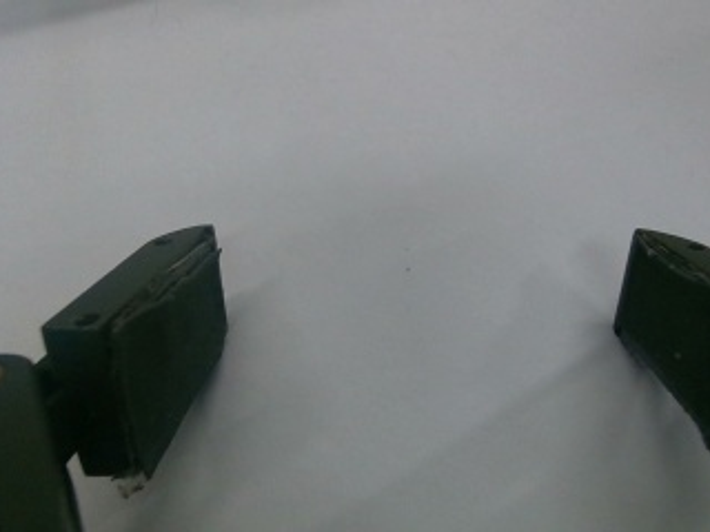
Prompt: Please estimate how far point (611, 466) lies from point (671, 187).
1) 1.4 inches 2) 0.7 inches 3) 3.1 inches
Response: 3

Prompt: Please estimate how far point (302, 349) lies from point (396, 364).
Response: 0.8 inches

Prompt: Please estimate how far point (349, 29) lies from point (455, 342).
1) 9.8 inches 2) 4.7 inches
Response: 2

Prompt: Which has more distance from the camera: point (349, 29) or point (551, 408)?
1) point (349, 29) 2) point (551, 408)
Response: 1

